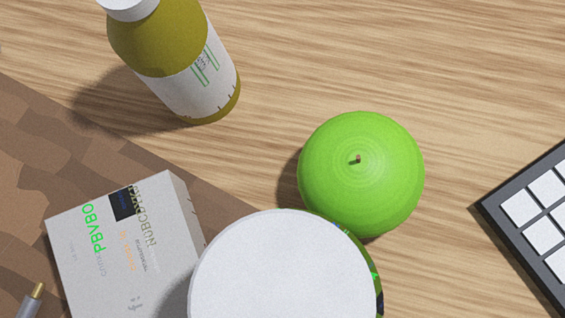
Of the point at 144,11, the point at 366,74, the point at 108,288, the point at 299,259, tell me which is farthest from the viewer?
the point at 366,74

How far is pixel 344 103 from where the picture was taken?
0.440m

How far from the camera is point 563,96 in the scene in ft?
1.385

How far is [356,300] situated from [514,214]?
161 mm

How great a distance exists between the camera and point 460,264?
408mm

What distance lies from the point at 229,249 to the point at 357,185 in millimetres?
101

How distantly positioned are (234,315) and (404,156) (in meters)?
0.138

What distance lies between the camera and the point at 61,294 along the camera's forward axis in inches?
17.17

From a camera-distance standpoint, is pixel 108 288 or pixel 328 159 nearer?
pixel 328 159

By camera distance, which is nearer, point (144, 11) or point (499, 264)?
point (144, 11)

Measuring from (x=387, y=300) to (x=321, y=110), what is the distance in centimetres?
12.4

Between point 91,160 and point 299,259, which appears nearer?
point 299,259

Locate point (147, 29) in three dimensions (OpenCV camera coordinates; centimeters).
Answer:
(-6.4, -6.1, 32.8)

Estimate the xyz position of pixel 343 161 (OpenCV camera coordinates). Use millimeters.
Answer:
(32, 1, 364)

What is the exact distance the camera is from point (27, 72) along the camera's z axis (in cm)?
47.5

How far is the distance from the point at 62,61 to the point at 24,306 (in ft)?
0.540

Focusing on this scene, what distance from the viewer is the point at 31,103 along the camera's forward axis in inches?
18.47

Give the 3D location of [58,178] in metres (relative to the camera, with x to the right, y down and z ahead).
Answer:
(-0.146, 0.013, 0.454)

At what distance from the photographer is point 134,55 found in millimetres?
344

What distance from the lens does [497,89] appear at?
42.9 cm

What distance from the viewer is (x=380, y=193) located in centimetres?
36.2

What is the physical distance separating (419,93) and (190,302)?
0.220 meters

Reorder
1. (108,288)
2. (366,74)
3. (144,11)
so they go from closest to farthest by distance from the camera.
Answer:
(144,11) < (108,288) < (366,74)
